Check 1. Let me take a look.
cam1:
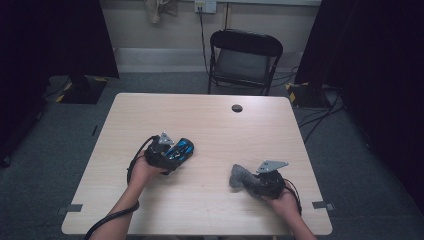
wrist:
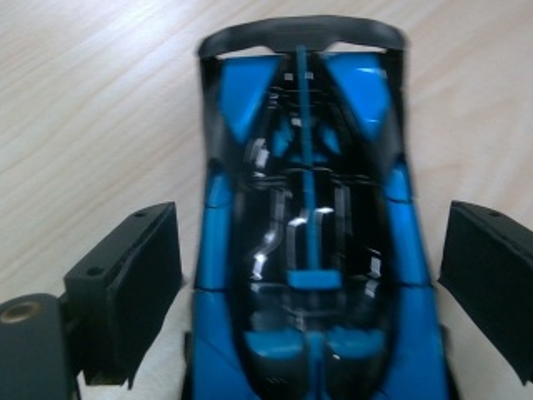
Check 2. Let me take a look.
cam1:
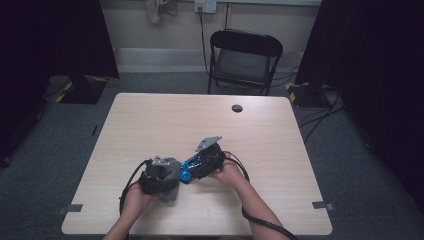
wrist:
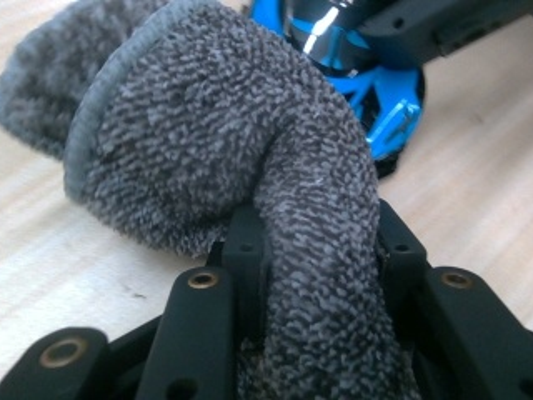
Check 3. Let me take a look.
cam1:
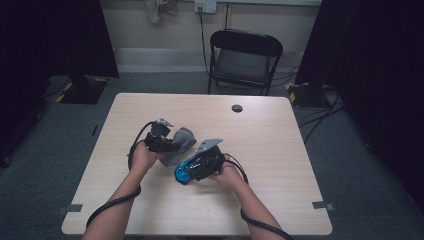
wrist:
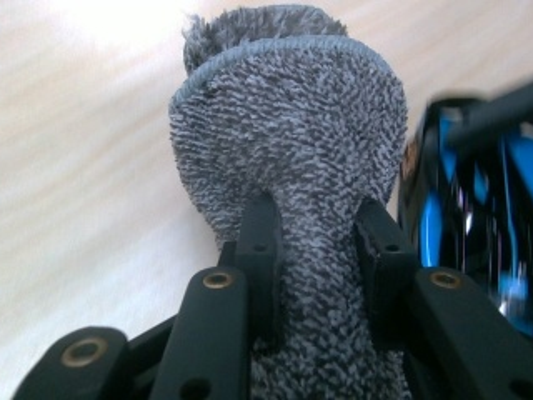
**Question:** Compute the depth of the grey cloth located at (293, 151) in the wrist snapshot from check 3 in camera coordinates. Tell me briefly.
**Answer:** Depth: 8.4 centimetres.

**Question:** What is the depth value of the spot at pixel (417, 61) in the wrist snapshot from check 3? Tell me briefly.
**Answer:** Approximately 21.4 centimetres.

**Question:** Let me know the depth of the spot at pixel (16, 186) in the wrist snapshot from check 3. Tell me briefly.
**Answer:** 15.9 centimetres.

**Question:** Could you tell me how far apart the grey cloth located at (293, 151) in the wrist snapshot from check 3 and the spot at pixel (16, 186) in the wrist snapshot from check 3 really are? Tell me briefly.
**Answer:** They're about 13.8 centimetres apart.

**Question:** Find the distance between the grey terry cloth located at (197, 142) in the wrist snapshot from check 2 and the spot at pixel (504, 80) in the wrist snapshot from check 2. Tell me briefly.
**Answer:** They're about 15.6 centimetres apart.

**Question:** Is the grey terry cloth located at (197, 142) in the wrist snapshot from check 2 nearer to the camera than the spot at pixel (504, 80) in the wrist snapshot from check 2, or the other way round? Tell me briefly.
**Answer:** That's the grey terry cloth located at (197, 142) in the wrist snapshot from check 2.

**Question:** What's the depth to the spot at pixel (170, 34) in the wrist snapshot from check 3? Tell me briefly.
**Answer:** About 19.9 centimetres.

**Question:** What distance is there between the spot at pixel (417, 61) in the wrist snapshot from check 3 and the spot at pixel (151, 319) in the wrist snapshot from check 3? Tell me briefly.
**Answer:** Somewhere around 20.2 centimetres.

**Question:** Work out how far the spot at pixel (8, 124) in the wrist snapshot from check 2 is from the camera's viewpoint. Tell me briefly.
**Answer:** 7.4 centimetres or so.

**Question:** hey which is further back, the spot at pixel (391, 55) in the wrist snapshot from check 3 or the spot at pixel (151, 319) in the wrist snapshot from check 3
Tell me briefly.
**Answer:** The spot at pixel (391, 55) in the wrist snapshot from check 3 is more distant.

